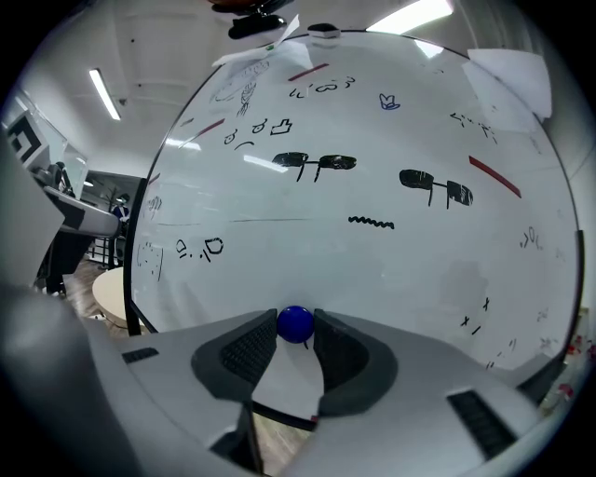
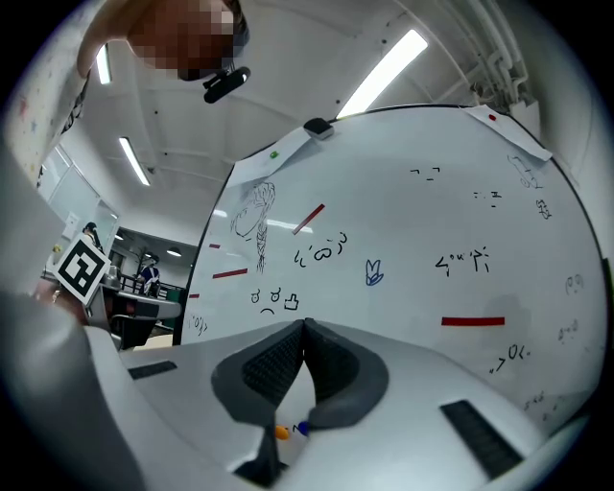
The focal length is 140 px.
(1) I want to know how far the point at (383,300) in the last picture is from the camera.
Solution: 16.9 centimeters
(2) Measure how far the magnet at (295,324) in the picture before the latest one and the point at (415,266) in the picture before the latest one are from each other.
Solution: 10.2 centimeters
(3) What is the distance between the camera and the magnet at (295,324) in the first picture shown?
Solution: 10.0 centimeters
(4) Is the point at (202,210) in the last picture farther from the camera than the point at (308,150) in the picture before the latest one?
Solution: yes
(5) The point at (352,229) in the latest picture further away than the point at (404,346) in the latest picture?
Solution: yes
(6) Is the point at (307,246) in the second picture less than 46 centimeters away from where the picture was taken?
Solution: yes
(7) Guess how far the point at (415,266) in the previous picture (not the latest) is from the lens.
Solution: 8.6 centimeters
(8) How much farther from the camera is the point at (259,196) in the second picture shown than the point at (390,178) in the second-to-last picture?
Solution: 27.4 centimeters
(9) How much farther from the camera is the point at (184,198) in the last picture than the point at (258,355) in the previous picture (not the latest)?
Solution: 276.2 centimeters
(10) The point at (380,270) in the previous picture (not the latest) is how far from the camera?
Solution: 9.3 centimeters
